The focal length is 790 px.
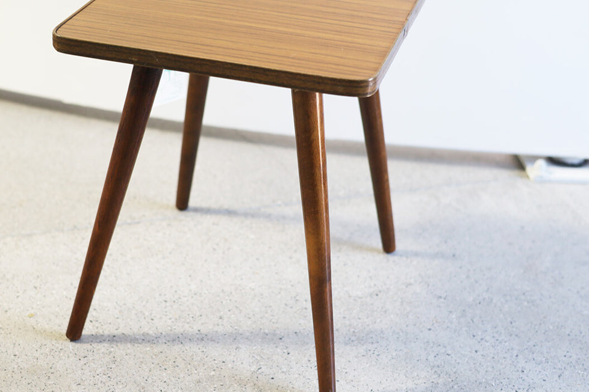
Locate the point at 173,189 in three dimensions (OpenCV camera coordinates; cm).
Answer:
(-26, -1, 167)

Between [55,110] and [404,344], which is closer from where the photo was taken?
[404,344]

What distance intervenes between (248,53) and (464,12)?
2.83ft

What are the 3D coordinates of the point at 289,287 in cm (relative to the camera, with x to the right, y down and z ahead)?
(-1, 16, 142)

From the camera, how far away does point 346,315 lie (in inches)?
53.6

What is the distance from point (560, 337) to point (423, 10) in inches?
28.8

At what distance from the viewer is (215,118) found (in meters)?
1.85

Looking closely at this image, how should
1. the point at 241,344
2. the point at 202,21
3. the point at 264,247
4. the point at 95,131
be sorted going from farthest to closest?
the point at 95,131
the point at 264,247
the point at 241,344
the point at 202,21

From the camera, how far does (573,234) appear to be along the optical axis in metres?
1.62

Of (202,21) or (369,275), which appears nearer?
(202,21)

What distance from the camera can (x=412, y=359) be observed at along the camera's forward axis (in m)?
1.28

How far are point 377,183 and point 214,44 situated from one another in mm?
544

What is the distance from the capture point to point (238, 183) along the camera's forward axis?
1.72 m

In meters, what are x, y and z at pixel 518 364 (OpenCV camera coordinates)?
(0.36, 0.27, 1.28)

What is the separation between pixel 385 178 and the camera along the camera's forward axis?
142 cm

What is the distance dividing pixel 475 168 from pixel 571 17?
39 cm

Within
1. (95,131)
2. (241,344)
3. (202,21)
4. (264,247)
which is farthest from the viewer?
(95,131)

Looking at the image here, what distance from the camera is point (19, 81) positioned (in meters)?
1.90

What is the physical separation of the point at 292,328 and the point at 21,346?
43 centimetres

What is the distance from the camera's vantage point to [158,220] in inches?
61.6

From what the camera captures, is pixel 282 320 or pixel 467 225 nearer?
pixel 282 320

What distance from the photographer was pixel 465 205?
5.57 ft

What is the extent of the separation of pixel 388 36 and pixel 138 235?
0.71 metres
